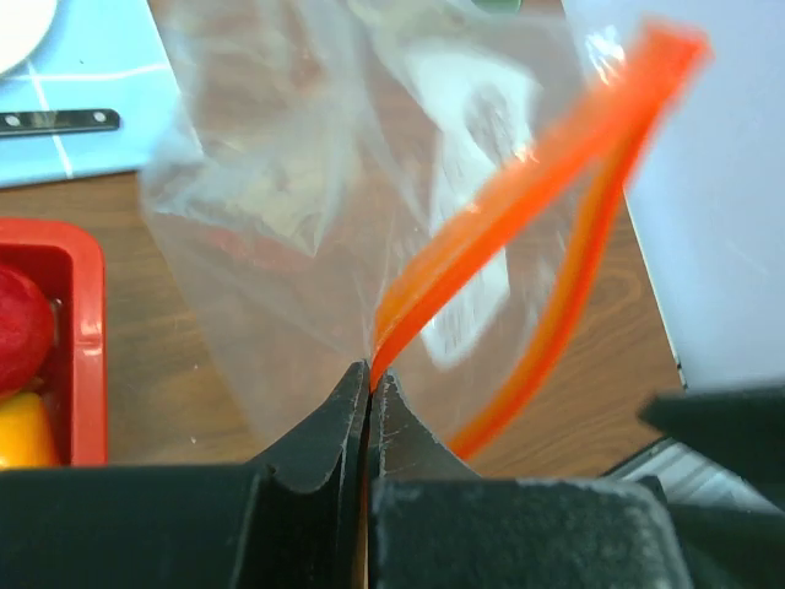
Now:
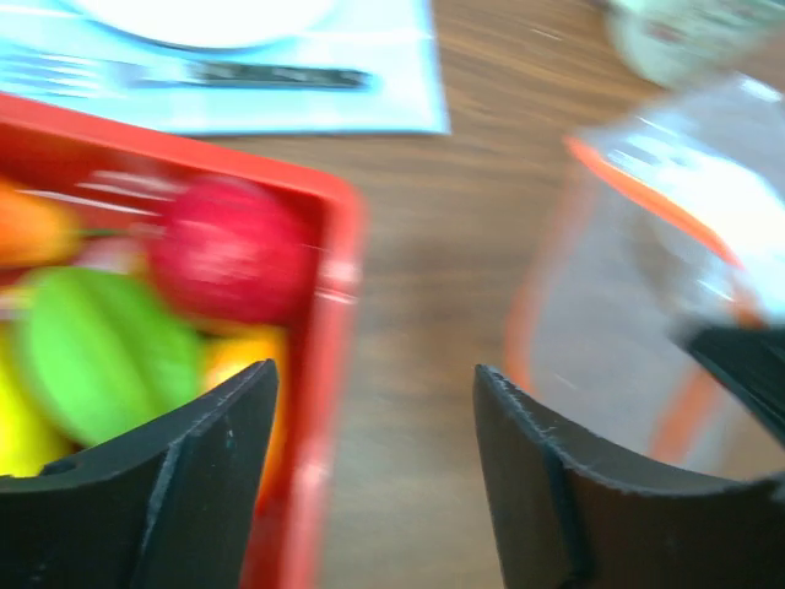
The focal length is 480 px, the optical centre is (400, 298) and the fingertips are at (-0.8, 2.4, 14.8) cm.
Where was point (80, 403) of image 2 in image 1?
out of view
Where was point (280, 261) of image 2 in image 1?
[11, 323]
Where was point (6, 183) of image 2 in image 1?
out of view
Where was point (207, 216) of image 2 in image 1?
out of view
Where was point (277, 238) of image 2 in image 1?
[6, 300]
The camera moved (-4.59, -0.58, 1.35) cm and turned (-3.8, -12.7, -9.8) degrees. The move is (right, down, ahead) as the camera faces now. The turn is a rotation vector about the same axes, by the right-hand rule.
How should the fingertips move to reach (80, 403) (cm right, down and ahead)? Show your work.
In image 1: out of view, so can't triangulate
Depth ≈ 19.7 cm
Right of the camera ≈ -13.3 cm
Down from the camera ≈ 4.4 cm
From the fingertips = (right, down, depth) - fingertips = (-13.3, 4.4, 19.7) - (-0.8, 2.4, 14.8) = (-12.5, 2.0, 4.9) cm
Is that point where the fingertips would close? no
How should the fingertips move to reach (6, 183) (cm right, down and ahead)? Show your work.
In image 1: out of view, so can't triangulate
Depth ≈ 22.8 cm
Right of the camera ≈ -19.0 cm
Down from the camera ≈ -5.5 cm
From the fingertips = (right, down, depth) - fingertips = (-19.0, -5.5, 22.8) - (-0.8, 2.4, 14.8) = (-18.2, -7.9, 8.0) cm
Is that point where the fingertips would close? no
